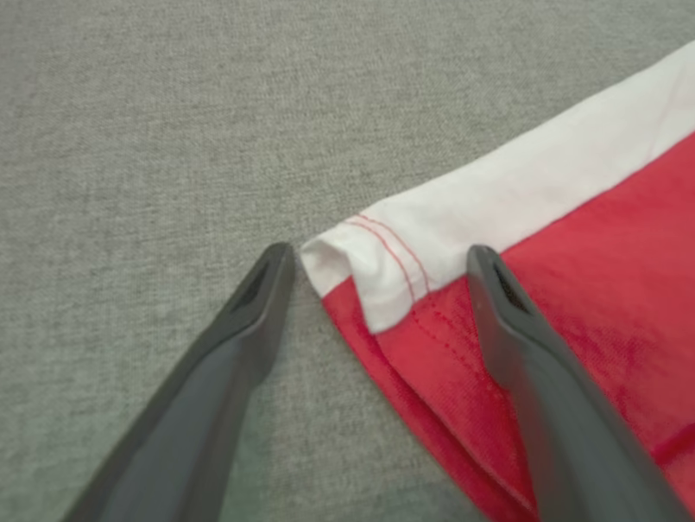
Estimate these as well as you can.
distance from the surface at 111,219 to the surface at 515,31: 14.7 cm
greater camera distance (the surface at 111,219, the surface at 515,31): the surface at 515,31
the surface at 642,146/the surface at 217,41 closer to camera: the surface at 642,146
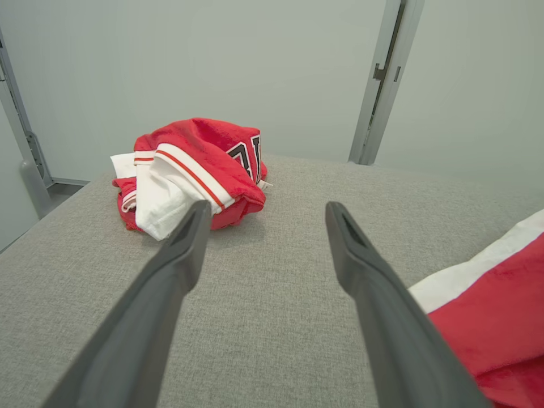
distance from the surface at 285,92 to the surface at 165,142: 49.6 cm
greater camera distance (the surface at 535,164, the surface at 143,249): the surface at 535,164
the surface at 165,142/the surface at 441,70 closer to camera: the surface at 165,142
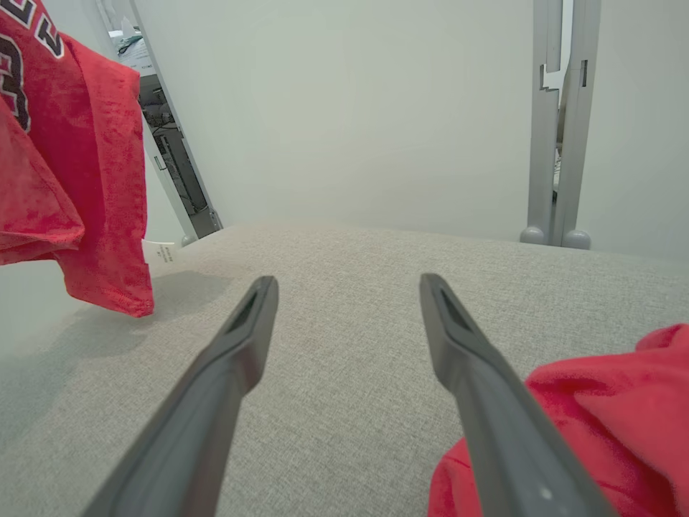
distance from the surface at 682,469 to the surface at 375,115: 70.6 cm
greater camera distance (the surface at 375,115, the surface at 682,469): the surface at 375,115
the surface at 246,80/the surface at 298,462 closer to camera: the surface at 298,462
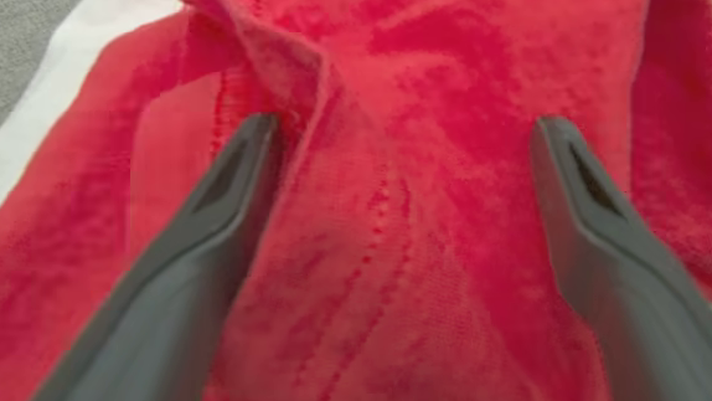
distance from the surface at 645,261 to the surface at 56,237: 9.9 cm
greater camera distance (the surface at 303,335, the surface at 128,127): the surface at 128,127
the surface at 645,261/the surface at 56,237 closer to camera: the surface at 645,261
